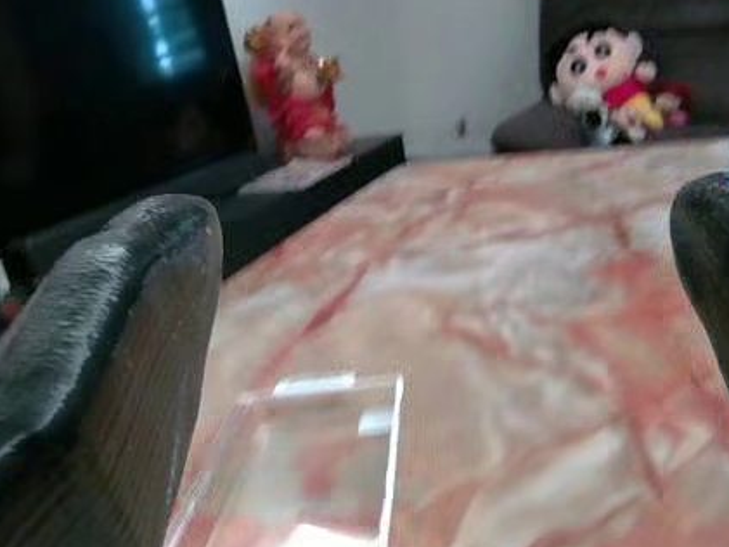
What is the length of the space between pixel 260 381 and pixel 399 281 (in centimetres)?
16.8

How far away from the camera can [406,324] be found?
50.5 centimetres

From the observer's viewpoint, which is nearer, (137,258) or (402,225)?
(137,258)

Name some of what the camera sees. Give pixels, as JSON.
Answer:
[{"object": "doll", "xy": [606, 73]}]

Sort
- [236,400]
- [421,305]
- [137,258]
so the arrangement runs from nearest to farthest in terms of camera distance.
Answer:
[137,258], [236,400], [421,305]

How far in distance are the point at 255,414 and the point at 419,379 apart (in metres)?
0.10

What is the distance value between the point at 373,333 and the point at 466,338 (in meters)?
0.07

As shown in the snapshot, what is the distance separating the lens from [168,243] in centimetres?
7.9

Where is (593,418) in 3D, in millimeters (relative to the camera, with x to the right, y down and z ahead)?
(117, 74, 358)

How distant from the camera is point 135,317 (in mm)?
66

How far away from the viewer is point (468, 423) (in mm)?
375

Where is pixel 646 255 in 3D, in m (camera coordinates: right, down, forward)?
(0.219, -0.015, 0.539)

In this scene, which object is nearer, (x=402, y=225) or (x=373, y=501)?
(x=373, y=501)

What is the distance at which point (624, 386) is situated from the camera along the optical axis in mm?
379

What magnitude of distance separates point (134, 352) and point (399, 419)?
0.33 metres

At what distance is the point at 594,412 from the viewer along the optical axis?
362 mm

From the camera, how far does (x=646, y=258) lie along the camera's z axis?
0.54 meters

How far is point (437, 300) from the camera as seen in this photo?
534 mm
